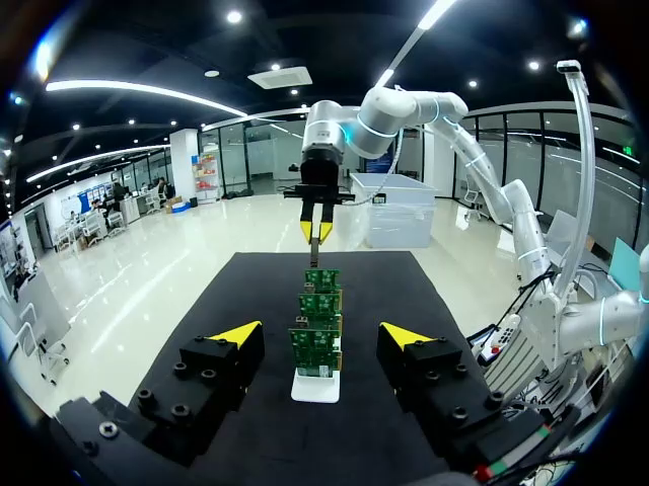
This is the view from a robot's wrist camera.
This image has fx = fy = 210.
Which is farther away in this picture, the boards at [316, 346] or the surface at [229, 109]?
The surface at [229, 109]
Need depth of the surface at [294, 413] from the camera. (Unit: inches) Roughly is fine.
10 in
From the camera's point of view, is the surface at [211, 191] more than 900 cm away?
No
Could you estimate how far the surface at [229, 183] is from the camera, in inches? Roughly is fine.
216 in
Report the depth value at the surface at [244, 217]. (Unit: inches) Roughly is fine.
161 in
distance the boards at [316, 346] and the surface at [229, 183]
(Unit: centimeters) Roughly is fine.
620 cm
